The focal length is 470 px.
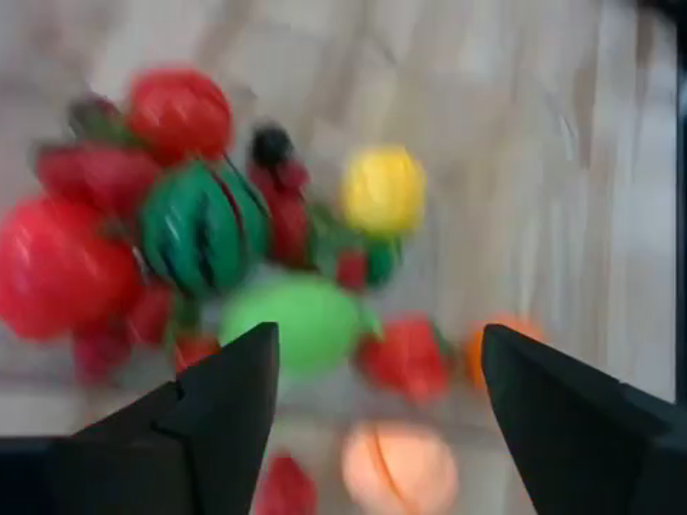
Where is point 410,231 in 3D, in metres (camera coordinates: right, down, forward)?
(0.038, -0.015, 0.264)

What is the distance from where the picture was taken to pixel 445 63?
0.36 meters

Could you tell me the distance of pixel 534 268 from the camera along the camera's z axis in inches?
13.22

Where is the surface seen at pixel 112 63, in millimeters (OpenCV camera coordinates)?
(-135, -113, 268)

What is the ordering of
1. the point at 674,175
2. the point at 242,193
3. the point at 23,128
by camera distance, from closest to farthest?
the point at 242,193 < the point at 23,128 < the point at 674,175

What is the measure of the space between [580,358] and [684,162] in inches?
9.47

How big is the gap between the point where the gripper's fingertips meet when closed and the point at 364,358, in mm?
156

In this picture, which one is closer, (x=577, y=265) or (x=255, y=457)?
(x=255, y=457)

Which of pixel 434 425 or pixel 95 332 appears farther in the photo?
pixel 434 425

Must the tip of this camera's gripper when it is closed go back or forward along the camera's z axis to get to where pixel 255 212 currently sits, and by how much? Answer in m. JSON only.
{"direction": "forward", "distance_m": 0.104}

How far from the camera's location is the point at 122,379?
0.23 m

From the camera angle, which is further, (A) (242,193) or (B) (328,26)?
(B) (328,26)

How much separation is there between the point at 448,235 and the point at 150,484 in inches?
11.30

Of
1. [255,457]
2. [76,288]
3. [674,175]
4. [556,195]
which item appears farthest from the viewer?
[674,175]

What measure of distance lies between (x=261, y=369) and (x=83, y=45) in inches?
10.44

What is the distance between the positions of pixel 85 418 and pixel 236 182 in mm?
134

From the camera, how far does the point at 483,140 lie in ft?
1.15

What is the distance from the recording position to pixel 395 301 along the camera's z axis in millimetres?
291

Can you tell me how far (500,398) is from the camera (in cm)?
9.6

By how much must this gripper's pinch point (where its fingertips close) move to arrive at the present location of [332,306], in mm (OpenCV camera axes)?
(-15, 4, 119)

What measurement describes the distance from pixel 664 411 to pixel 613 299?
1.085 feet

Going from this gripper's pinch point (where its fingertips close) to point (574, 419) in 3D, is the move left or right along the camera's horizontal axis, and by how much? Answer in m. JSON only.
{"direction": "right", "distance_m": 0.027}

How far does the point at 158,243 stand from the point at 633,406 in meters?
0.18

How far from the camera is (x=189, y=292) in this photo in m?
0.21

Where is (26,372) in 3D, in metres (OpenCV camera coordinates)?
(-0.149, 0.054, 0.215)

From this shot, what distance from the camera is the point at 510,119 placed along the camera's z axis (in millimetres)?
366

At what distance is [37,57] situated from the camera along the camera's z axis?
25.4 centimetres
